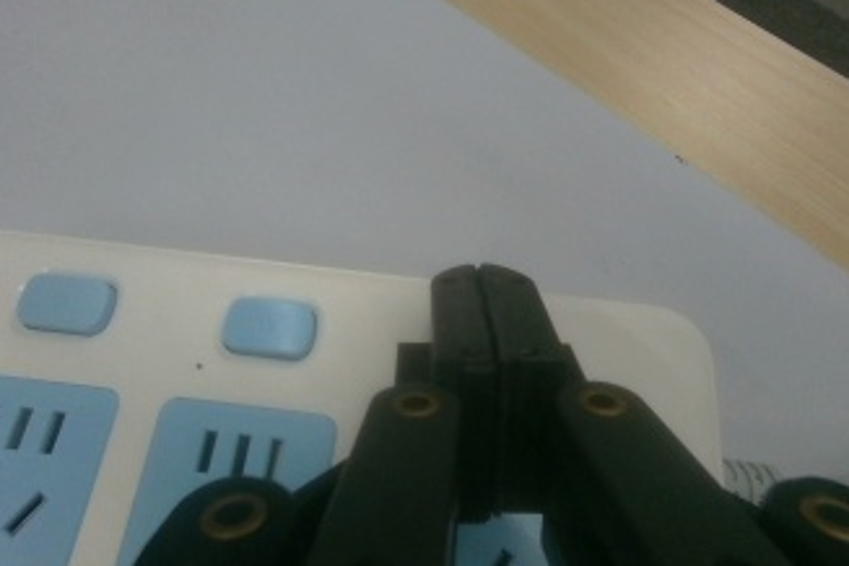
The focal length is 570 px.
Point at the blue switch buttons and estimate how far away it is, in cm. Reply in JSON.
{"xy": [271, 323], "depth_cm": 11.5}
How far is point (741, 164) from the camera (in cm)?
20.5
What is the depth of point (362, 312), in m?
0.12
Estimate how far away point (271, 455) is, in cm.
10.7
